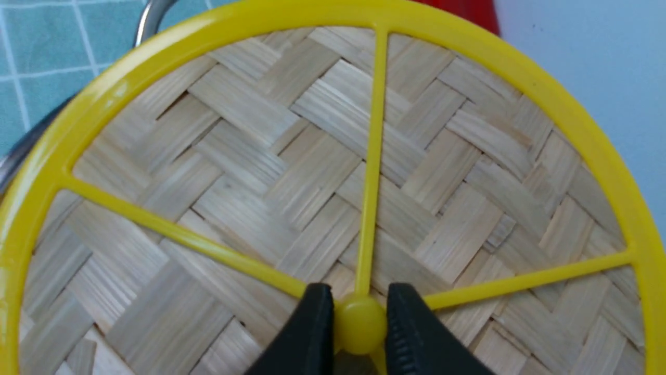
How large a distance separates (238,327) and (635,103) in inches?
10.20

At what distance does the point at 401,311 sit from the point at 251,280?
35 millimetres

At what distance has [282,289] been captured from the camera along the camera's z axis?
0.109 meters

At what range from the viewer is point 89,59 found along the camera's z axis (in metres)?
0.305

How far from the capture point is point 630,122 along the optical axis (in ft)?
0.891

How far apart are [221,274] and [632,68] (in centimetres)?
25.8

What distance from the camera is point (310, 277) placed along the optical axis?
0.112 meters

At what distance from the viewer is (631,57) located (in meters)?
0.260

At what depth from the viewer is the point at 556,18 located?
0.294m

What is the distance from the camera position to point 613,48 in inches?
10.53

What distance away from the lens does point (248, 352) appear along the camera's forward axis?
107mm

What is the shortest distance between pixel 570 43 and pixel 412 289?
24.6 cm

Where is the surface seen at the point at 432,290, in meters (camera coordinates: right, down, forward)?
(0.022, 0.023, 0.115)

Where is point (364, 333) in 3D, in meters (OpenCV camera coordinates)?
(0.005, 0.030, 0.103)

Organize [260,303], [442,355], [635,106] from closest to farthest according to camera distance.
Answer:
1. [442,355]
2. [260,303]
3. [635,106]

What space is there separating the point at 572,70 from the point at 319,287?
0.255m

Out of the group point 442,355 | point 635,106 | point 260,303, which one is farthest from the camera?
point 635,106

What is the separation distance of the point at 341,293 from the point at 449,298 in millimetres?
26

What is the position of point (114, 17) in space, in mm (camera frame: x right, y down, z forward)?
(-156, -122, 324)

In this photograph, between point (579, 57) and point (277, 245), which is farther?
point (579, 57)

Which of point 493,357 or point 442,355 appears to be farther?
point 493,357

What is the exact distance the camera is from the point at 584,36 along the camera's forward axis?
11.07 inches
